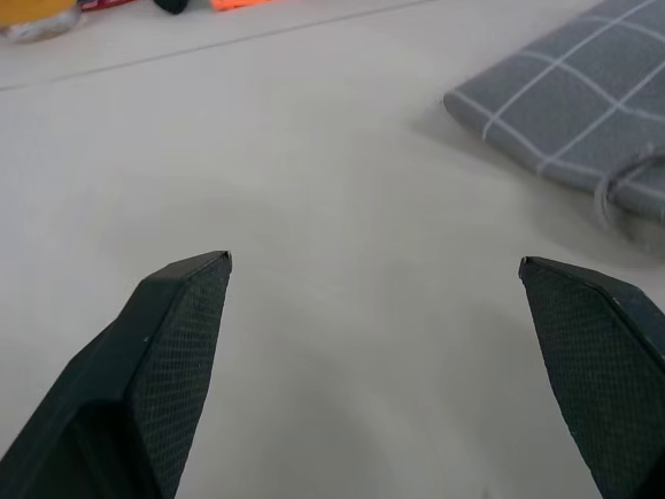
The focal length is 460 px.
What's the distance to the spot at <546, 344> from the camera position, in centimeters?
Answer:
9.0 cm
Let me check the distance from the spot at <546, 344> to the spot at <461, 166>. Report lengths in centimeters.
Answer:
12.0 cm
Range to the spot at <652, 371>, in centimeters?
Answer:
6.0 cm
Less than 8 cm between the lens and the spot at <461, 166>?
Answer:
no
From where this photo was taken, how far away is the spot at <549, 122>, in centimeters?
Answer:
18.7 cm
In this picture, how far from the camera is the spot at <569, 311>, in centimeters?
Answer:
8.0 cm
